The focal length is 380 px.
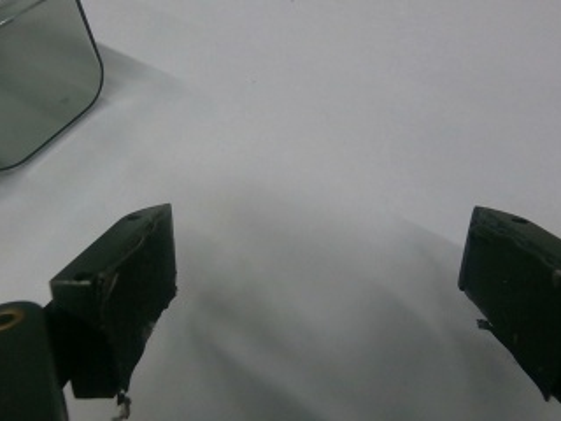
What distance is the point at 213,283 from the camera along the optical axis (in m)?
0.120

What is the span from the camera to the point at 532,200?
0.475ft

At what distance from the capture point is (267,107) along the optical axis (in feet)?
0.541

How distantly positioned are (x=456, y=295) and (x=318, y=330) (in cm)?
4.7

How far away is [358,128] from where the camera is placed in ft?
0.527

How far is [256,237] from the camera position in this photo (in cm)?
13.0

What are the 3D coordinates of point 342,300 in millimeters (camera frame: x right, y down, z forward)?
(19, 28, 119)

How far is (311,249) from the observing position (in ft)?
0.421

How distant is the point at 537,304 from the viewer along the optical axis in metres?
0.071

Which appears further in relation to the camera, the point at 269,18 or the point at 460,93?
the point at 269,18

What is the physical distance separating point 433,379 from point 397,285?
2.9cm

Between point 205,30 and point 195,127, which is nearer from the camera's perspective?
point 195,127

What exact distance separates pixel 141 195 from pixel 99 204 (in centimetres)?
1.5

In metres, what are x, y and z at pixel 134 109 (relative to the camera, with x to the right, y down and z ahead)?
(-0.062, -0.043, 0.160)

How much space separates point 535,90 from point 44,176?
218 millimetres

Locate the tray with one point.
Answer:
(6, 97)

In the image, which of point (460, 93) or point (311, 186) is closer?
point (311, 186)

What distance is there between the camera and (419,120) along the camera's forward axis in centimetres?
16.6
